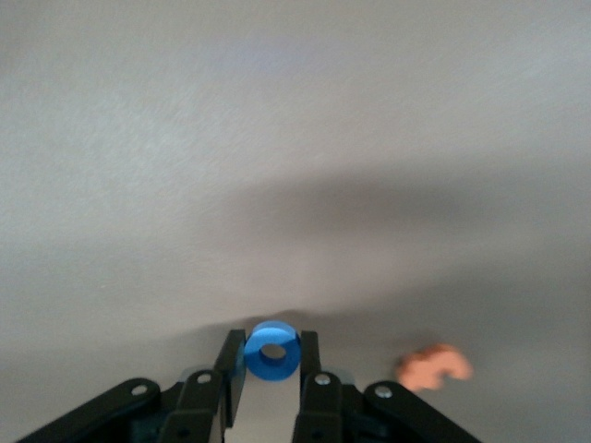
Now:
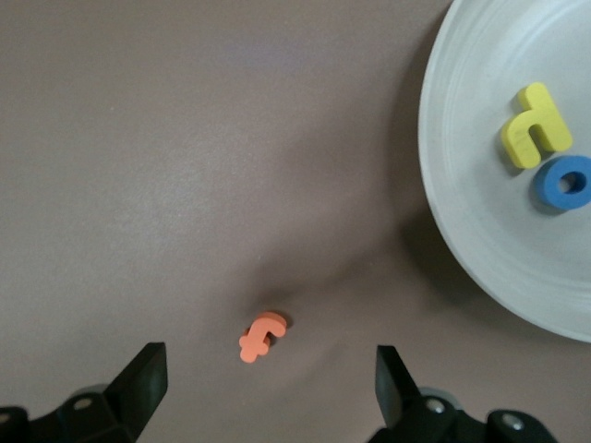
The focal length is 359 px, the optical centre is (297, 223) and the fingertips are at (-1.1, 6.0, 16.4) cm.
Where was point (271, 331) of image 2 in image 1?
[447, 367]
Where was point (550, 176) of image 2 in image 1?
out of view
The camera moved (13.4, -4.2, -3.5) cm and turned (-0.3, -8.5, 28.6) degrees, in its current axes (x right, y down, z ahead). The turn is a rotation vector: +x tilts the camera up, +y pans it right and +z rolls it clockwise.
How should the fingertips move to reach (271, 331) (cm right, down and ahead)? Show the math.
Same point in image 1: (447, 367)
Lens distortion: small
Corrected for the turn = (447, 367) rotated by (0.3, 8.5, -28.6) degrees = (569, 267)
Disparity in x = 569 - 271 = 298 px
Pixels from centre = 569 - 297 = 272 px
Depth = (focal length * move right - pixels from centre * move ahead) / disparity = (359 * 13.4 - 272 * (-3.5)) / 298 = (4810.6 - (-952)) / 298 = 5762.6 / 298 = 19.3 cm
Right of the camera = (x - centre x) * depth / focal length = (271 - 297) * 19.3 / 359 = -1.4 cm
Down from the camera = (y - centre y) * depth / focal length = (331 - 223) * 19.3 / 359 = 5.8 cm
Offset = (right, down, depth) - fingertips = (-1.4, 5.8, 19.3) - (-1.1, 6.0, 16.4) = (-0.3, -0.2, 2.9) cm
Is that point where the fingertips would close? no
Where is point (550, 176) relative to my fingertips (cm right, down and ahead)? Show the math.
Same point in image 1: out of view, so can't triangulate
Estimated depth: about 16.4 cm
Right of the camera = (x - centre x) * depth / focal length = (550 - 297) * 16.4 / 359 = 11.6 cm
Down from the camera = (y - centre y) * depth / focal length = (176 - 223) * 16.4 / 359 = -2.1 cm
Offset = (right, down, depth) - fingertips = (11.6, -2.1, 16.4) - (-1.1, 6.0, 16.4) = (12.7, -8.1, 0.0) cm
Is that point where the fingertips would close? no
